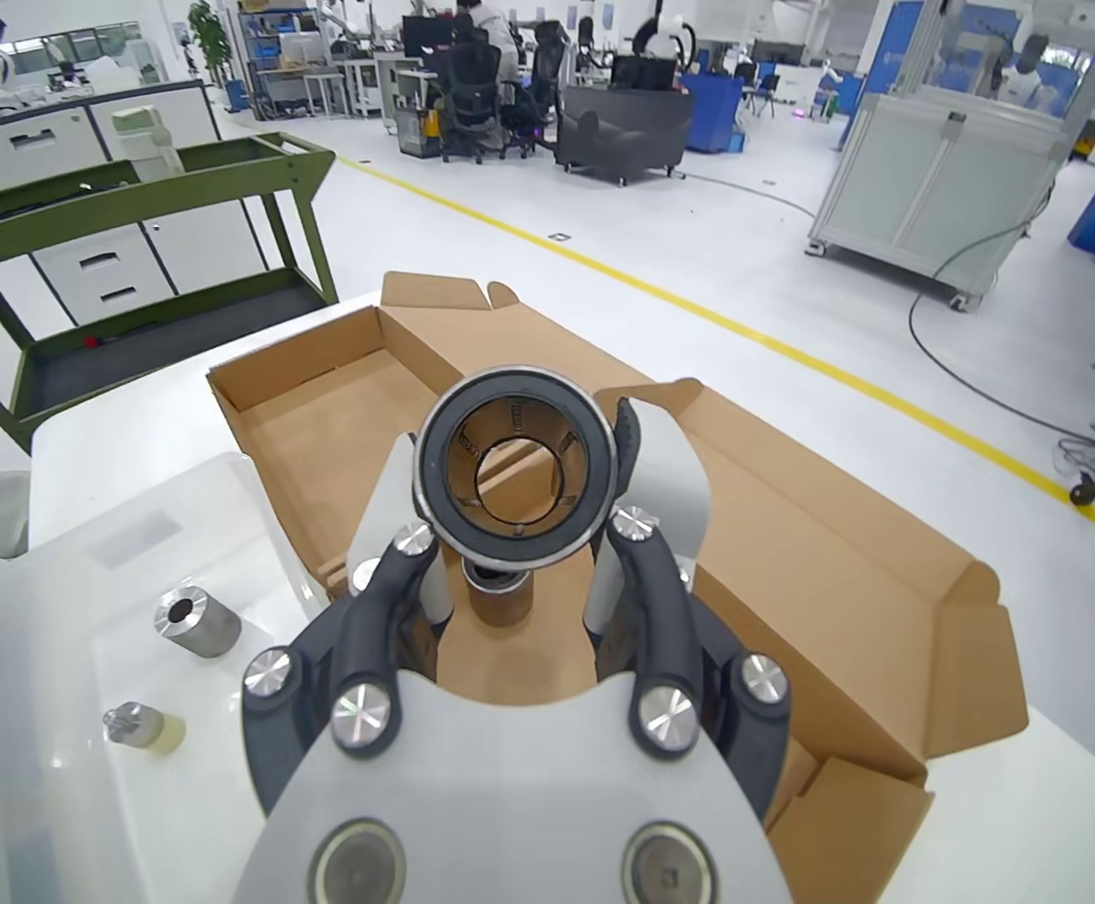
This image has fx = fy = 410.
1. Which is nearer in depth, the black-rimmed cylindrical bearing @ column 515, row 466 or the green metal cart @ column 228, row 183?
black-rimmed cylindrical bearing
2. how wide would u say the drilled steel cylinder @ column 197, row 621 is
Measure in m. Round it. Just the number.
0.04
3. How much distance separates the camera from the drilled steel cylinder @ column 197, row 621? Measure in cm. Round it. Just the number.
28
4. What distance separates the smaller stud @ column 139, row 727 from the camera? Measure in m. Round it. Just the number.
0.24
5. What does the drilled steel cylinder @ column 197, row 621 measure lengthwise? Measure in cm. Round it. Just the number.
6
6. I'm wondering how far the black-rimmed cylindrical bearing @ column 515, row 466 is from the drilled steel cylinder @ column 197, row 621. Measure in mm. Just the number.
259
